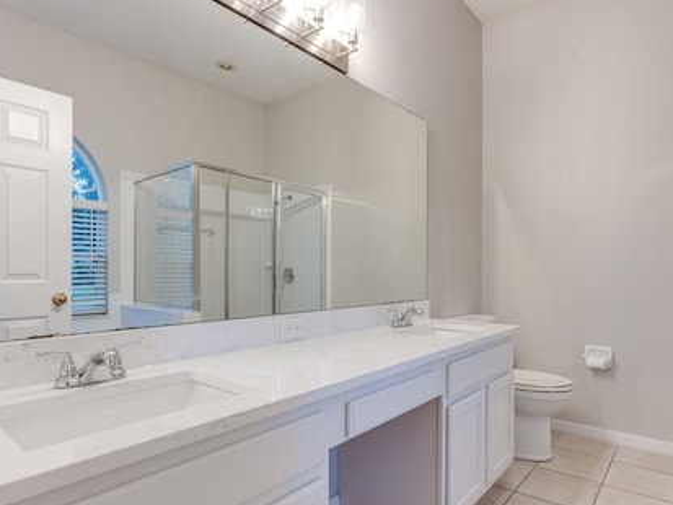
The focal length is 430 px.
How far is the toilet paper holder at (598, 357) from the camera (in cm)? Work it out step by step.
Opposite edges: (582, 357), (614, 357)
Real size: about 19.2 cm
Size in the image = 614 - 582 = 32 px
Distance from the camera = focal length * real size / size in the image = 430 * 19.2 / 32 = 258.0 cm
